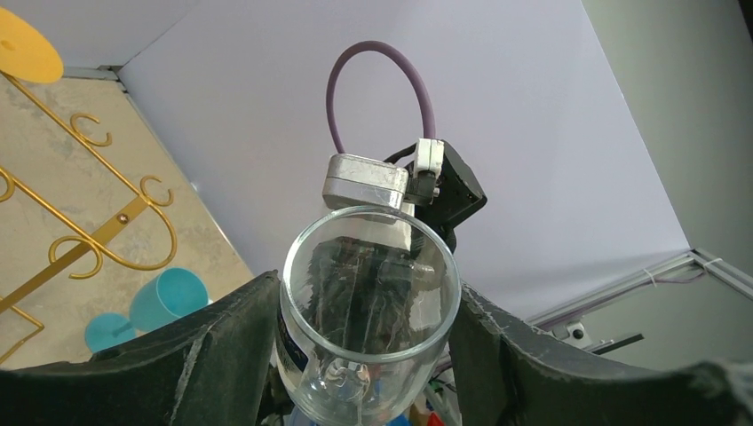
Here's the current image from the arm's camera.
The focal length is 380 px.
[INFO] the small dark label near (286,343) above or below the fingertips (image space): Below.
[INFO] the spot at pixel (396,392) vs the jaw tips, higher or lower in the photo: Lower.
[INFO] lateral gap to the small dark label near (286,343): 2 cm left.
